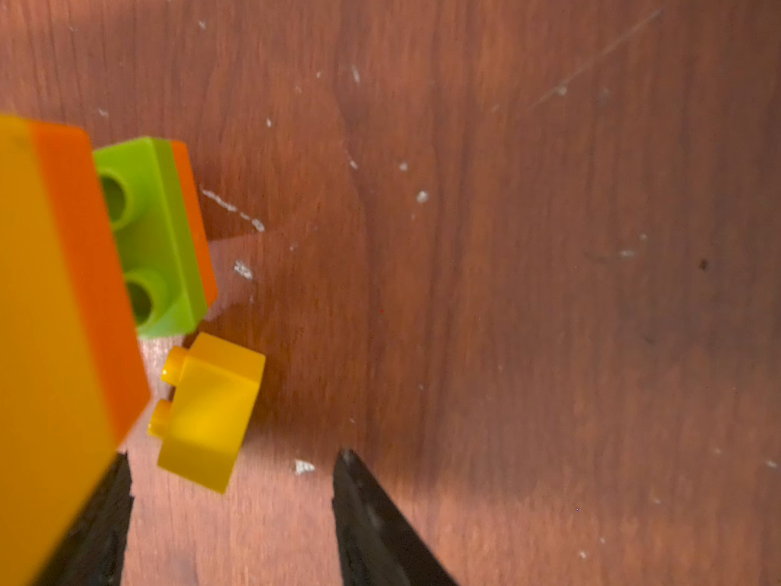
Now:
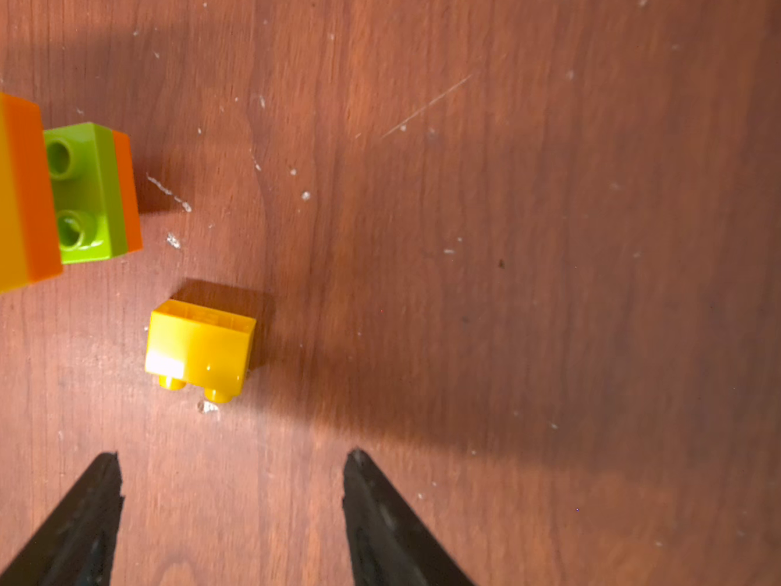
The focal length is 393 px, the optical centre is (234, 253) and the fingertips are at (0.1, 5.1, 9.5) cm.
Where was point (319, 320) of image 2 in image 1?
[444, 354]
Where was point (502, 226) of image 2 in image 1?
[706, 214]
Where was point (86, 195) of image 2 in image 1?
[150, 244]
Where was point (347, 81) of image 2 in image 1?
[478, 32]
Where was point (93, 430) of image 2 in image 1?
[158, 501]
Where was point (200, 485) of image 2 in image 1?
[296, 555]
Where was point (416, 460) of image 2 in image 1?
[578, 513]
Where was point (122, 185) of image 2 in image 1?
[190, 219]
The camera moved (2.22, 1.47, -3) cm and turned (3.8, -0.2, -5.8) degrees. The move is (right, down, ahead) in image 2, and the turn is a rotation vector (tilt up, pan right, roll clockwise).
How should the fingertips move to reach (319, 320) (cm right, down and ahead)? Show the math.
Same point in image 1: (444, 354)
Lens distortion: small
Corrected for the turn = (444, 354) rotated by (-3.8, 0.2, 5.8) degrees = (437, 404)
Shift in x = 437 - 319 = 118 px
Pixels from centre = 437 - 234 = 203 px
Depth = (focal length * move right - pixels from centre * move ahead) / shift = (393 * 2.22 - 203 * (-3)) / 118 = (872.46 - (-609)) / 118 = 1481.46 / 118 = 12.6 cm
Right of the camera = (x - centre x) * depth / focal length = (319 - 234) * 12.6 / 393 = 2.7 cm
Down from the camera = (y - centre y) * depth / focal length = (320 - 253) * 12.6 / 393 = 2.1 cm
From the fingertips = (right, down, depth) - fingertips = (2.7, 2.1, 12.6) - (0.1, 5.1, 9.5) = (2.6, -3.0, 3.1) cm
If I closed now, would that point be between the fingertips? no
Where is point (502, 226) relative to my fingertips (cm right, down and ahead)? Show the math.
Same point in image 1: (706, 214)
Lens distortion: small
Corrected for the turn = (706, 214) rotated by (-3.8, 0.2, 5.8) degrees = (709, 288)
Shift in x = 709 - 502 = 207 px
Pixels from centre = 709 - 234 = 475 px
Depth = (focal length * move right - pixels from centre * move ahead) / shift = (393 * 2.22 - 475 * (-3)) / 207 = (872.46 - (-1425)) / 207 = 2297.46 / 207 = 11.1 cm
Right of the camera = (x - centre x) * depth / focal length = (502 - 234) * 11.1 / 393 = 7.6 cm
Down from the camera = (y - centre y) * depth / focal length = (226 - 253) * 11.1 / 393 = -0.8 cm
From the fingertips = (right, down, depth) - fingertips = (7.6, -0.8, 11.1) - (0.1, 5.1, 9.5) = (7.5, -5.9, 1.6) cm
If I closed now, would that point be between the fingertips? no
